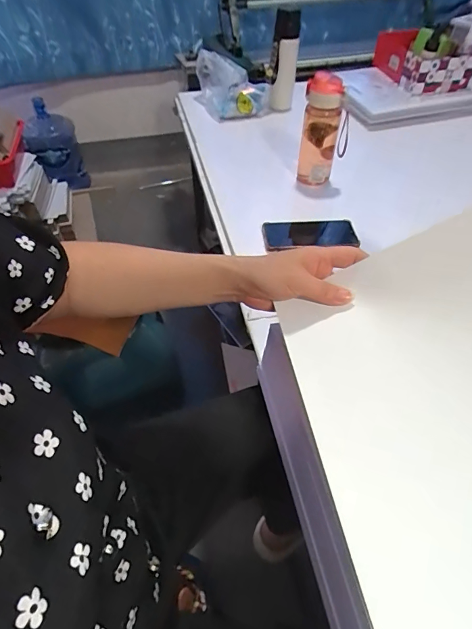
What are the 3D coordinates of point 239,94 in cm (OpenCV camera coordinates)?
(1.0, -59.5, 105.9)

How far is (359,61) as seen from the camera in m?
1.520

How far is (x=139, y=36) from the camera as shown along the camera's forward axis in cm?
194.3

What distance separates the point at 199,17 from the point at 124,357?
5.796 feet

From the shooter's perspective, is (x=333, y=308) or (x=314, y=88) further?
(x=314, y=88)

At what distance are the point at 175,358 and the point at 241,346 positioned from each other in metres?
0.331

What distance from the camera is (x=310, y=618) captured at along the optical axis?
0.792 meters

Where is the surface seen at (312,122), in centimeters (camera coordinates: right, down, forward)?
(15.3, -38.5, 78.3)

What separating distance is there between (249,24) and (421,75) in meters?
1.390

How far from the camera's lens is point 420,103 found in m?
1.074

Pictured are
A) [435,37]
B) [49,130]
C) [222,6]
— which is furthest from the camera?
[49,130]

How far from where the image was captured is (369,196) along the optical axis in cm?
136.8

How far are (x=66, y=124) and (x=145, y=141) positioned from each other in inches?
16.51

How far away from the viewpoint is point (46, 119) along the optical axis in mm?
2091

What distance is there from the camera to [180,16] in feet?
6.208

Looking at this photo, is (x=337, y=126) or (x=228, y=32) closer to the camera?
(x=337, y=126)

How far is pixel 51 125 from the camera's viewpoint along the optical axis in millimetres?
2103

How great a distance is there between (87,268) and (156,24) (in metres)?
2.031

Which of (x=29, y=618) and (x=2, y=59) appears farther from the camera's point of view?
(x=2, y=59)

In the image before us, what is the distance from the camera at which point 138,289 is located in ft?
1.408

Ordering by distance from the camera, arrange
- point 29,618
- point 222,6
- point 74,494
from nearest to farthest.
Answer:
point 29,618 < point 74,494 < point 222,6

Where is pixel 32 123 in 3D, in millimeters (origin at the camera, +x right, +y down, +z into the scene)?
(-1074, -1007, 2065)

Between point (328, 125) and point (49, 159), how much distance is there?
1894 millimetres
